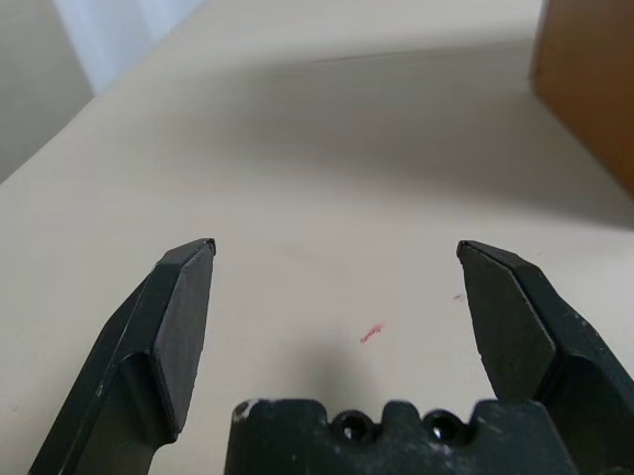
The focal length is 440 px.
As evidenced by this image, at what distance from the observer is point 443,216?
0.644ft

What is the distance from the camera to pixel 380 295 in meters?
0.17

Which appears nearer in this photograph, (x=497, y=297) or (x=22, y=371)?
(x=497, y=297)

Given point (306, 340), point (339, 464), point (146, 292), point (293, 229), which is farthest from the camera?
point (293, 229)

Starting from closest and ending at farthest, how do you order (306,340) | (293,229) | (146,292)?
(146,292) → (306,340) → (293,229)

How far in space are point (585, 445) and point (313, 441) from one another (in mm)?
44

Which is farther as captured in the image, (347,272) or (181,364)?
(347,272)

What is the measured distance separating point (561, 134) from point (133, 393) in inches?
9.70

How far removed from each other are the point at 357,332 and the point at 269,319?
3.4 cm

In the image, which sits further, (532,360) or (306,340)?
(306,340)

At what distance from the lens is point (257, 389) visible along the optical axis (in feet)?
0.46

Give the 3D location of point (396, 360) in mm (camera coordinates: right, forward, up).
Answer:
(26, 143, -41)

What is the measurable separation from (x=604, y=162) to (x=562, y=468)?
8.01 inches

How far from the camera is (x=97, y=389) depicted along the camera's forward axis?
6.2cm

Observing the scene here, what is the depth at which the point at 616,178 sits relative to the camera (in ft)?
0.67

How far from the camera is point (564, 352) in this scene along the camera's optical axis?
0.07 metres

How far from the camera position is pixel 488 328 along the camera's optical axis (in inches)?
3.65

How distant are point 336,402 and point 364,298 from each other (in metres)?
0.04

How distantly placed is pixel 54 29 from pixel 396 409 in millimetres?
956

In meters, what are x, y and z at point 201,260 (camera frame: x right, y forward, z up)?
(-0.026, 0.095, -0.005)

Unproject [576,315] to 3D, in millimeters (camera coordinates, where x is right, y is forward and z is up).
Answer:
(45, 74, -13)

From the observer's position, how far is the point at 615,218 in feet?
0.60

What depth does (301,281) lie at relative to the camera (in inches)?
6.97
